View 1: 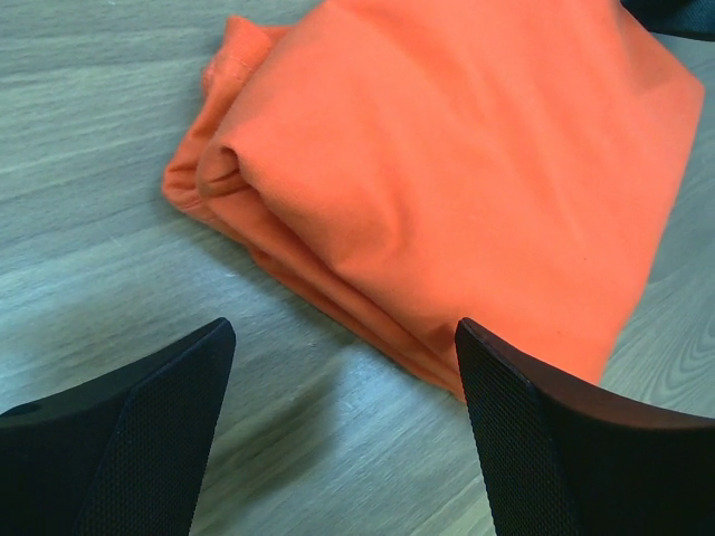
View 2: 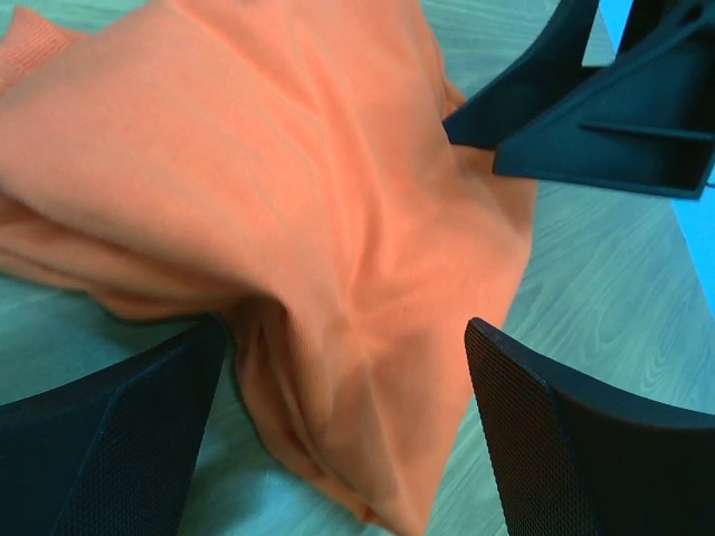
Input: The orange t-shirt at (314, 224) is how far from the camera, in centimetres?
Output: 14.0
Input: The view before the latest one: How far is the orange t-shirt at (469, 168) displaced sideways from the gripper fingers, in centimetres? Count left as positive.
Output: -4.8
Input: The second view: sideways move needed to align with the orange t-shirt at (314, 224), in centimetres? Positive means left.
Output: 0.8
